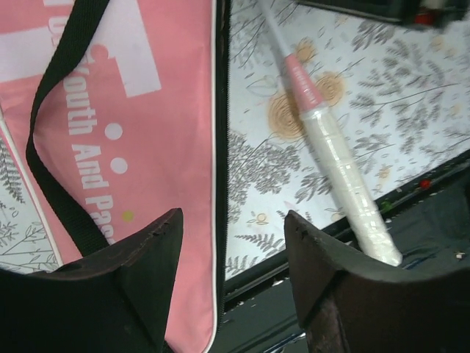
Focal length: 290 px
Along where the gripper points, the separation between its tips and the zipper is 14 cm.
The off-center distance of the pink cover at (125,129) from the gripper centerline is 8 cm left.
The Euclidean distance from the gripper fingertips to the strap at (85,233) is 12 cm.
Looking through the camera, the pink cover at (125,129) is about 20 cm away.
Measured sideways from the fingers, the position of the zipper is 1 cm left.
